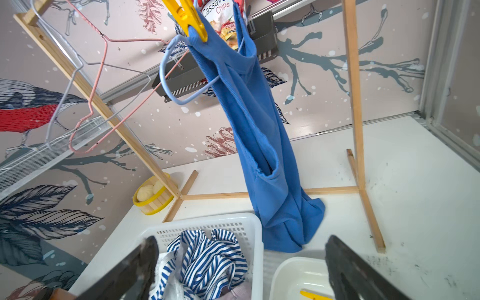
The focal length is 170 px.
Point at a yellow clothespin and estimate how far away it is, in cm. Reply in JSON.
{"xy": [184, 13], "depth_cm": 16.1}
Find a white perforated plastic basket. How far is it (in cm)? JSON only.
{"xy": [244, 224], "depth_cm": 37.0}
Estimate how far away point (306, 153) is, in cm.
59.9
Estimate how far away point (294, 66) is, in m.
0.598
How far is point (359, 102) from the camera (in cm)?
29.4
